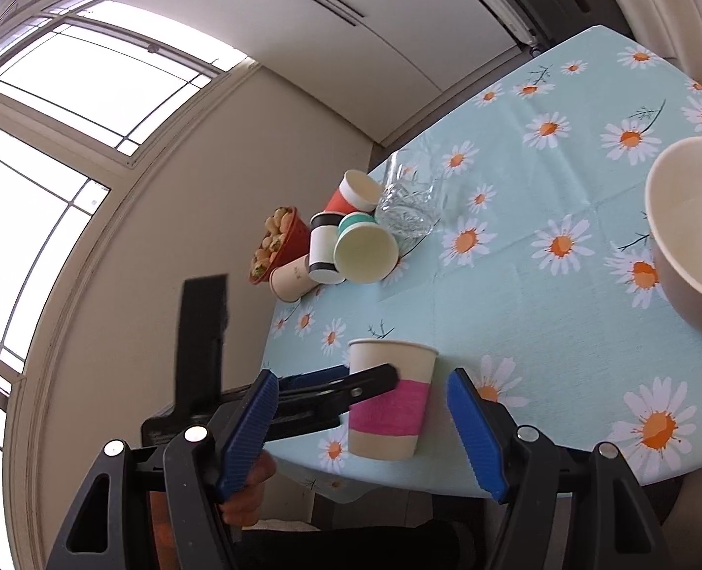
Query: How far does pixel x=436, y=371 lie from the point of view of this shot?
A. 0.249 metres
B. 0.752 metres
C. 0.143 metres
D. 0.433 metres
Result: A. 0.249 metres
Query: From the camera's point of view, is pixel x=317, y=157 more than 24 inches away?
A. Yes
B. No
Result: A. Yes
